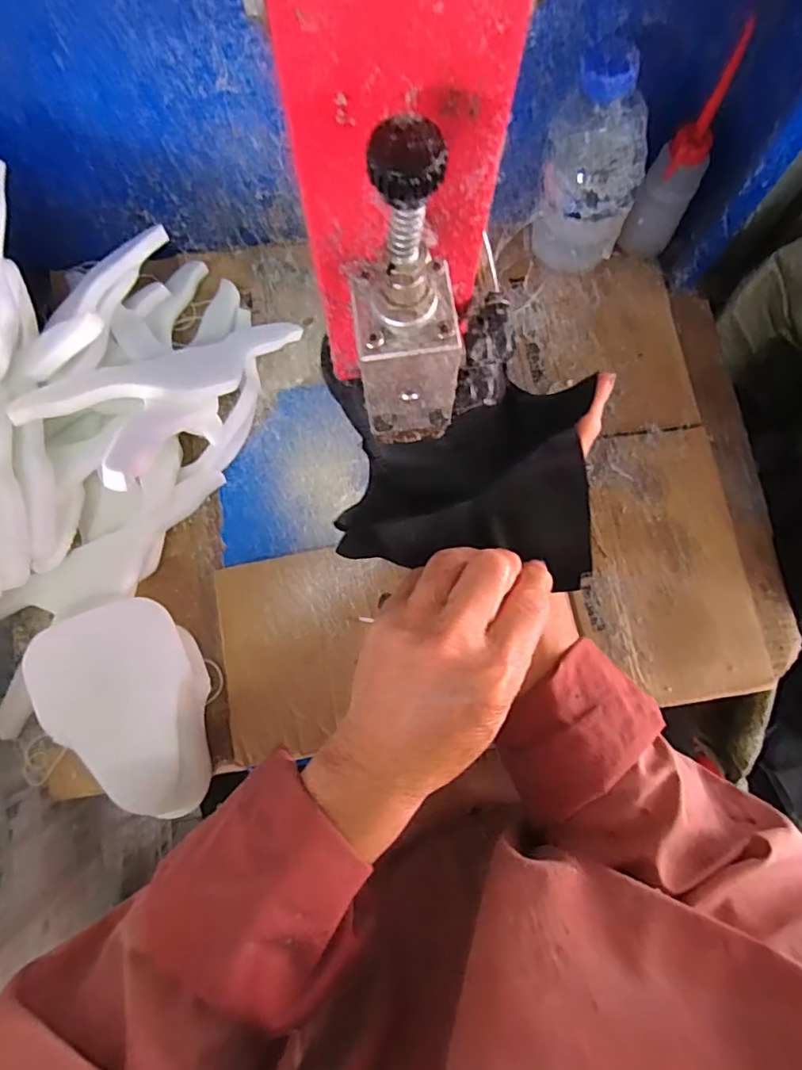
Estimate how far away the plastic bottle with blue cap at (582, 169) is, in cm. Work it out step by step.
Opposite edges: (617, 37), (575, 273)
Physical size ≈ 20.8 cm
Size in pixels = √((617 − 575)² + (273 − 37)²) = 240 px
Focal length ≈ 560 px
Depth = focal length × physical size / size in pixels = 560 × 20.8 / 240 = 48.5 cm
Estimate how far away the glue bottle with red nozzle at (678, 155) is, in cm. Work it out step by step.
Opposite edges: (754, 16), (634, 256)
Physical size ≈ 23.3 cm
Size in pixels = √((754 − 634)² + (256 − 16)²) = 268 px
Depth = focal length × physical size / size in pixels = 560 × 23.3 / 268 = 48.7 cm
